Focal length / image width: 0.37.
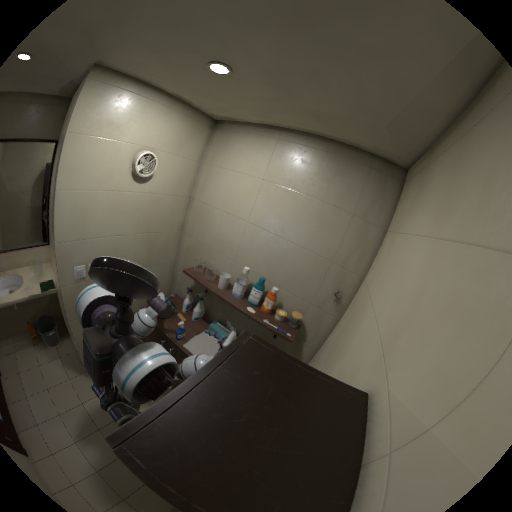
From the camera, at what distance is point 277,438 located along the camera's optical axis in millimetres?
181

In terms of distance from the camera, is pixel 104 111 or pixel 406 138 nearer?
pixel 406 138

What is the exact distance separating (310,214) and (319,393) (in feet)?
3.139

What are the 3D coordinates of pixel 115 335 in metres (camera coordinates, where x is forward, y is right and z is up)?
(0.506, -0.494, -0.280)

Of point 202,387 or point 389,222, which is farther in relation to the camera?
point 389,222

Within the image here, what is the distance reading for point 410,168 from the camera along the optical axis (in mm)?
717

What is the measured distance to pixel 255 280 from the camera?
51.21 inches

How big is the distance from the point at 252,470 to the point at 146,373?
417 millimetres

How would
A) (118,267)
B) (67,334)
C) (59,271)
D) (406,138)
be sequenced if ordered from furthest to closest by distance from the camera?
(67,334) > (59,271) > (406,138) > (118,267)

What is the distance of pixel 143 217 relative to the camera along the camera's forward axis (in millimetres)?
1169

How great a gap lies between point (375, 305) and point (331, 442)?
52.9cm

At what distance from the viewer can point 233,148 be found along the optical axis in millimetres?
1227

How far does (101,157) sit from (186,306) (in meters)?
1.275

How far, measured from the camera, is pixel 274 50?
1.126 feet

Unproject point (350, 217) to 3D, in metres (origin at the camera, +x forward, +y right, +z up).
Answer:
(0.967, 0.528, 0.215)

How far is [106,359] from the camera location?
1.438ft

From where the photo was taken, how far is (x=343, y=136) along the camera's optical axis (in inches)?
32.47

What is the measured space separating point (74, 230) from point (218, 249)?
1016mm

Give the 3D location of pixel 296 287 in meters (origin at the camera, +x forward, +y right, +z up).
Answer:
(1.175, 0.255, -0.198)

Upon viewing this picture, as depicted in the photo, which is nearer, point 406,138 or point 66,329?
point 406,138

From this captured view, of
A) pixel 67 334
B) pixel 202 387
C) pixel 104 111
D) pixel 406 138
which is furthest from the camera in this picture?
pixel 67 334

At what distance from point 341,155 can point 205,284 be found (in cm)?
118.8

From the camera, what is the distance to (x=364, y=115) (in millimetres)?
533
